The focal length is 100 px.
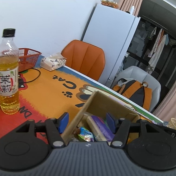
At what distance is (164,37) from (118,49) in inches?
74.98

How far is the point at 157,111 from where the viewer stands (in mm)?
1431

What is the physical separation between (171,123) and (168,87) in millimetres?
2110

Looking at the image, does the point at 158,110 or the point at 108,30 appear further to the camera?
the point at 158,110

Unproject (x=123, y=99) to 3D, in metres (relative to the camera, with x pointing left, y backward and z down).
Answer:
(-0.204, -0.547, 0.062)

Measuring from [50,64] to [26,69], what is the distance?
133 mm

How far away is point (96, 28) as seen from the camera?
1006mm

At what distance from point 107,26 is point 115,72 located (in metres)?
0.54

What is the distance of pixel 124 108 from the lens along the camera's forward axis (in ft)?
0.92

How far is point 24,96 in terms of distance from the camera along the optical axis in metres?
0.30

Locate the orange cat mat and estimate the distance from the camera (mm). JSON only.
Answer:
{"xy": [45, 88], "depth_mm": 382}

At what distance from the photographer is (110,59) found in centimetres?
108.8

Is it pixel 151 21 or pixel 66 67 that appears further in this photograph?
pixel 151 21

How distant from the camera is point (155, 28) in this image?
173.5 centimetres

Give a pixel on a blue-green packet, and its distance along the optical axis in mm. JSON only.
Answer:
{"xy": [86, 134], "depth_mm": 211}

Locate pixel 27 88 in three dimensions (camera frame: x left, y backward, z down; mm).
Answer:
(231, -338, 0)

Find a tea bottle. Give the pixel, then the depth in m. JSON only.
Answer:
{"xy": [6, 72], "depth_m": 0.158}

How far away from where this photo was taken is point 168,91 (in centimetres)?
137.0

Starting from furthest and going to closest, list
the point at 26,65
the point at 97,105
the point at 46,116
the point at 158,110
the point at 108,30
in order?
the point at 158,110 > the point at 108,30 > the point at 26,65 > the point at 97,105 > the point at 46,116

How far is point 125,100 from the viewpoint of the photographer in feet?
1.79
